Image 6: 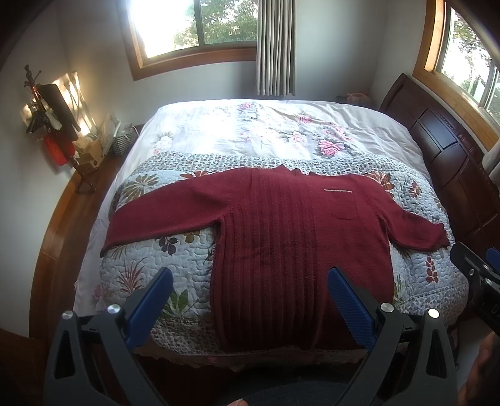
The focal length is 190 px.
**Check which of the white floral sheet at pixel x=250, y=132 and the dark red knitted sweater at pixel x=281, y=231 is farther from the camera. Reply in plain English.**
the white floral sheet

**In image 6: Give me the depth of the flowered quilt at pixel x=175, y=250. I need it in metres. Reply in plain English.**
Estimated at 0.435 meters.

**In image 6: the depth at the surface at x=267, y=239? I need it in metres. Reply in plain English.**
About 0.442 meters from the camera.

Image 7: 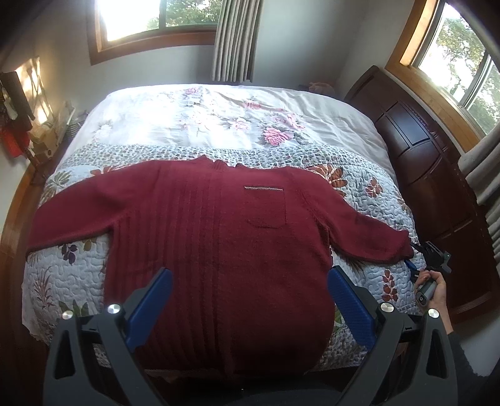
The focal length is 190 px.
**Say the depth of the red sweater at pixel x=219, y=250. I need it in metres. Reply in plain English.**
The depth is 0.333 meters.

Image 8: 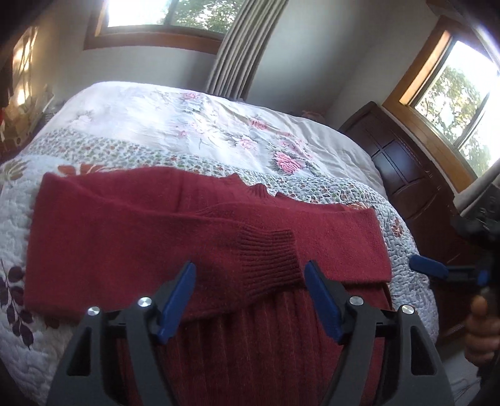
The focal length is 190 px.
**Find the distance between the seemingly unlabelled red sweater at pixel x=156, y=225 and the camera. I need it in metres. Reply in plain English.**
That's 0.207 meters.

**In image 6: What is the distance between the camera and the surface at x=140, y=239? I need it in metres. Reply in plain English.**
Maybe 0.429 meters.

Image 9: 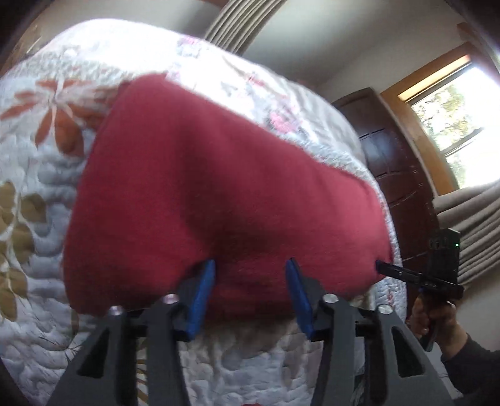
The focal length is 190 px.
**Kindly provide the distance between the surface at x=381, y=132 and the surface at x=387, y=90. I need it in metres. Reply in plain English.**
I'd say 0.489 meters.

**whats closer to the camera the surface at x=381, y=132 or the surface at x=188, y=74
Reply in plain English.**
The surface at x=188, y=74, by the look of it.

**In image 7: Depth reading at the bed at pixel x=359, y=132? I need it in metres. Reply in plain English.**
About 0.909 meters from the camera.

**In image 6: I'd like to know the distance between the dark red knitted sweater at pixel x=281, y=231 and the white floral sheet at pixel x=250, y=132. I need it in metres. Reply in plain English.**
They're about 0.789 meters apart.

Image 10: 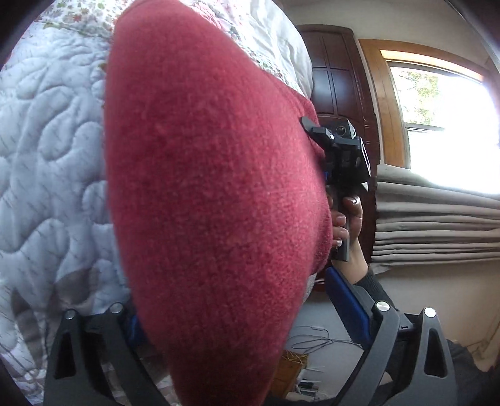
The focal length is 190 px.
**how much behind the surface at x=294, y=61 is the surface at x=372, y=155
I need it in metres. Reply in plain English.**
Looks like 0.215 meters.

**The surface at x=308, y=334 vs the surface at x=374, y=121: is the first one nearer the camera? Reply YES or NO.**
NO

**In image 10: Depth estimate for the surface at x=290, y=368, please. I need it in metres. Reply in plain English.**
0.964 meters, roughly.

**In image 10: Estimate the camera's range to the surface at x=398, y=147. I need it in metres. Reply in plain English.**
The depth is 0.846 meters.

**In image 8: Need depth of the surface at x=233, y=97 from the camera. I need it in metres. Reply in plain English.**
That's 1.478 meters.

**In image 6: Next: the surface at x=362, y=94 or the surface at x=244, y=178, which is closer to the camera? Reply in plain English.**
That would be the surface at x=244, y=178.

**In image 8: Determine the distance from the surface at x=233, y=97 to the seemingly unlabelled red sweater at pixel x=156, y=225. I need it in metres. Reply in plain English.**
roughly 1.638 meters

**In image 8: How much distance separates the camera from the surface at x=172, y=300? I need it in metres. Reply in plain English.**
Approximately 0.078 meters.

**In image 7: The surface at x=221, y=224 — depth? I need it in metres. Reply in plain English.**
It's roughly 0.358 meters from the lens.

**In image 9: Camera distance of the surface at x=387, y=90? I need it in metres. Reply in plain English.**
Roughly 1.057 meters.

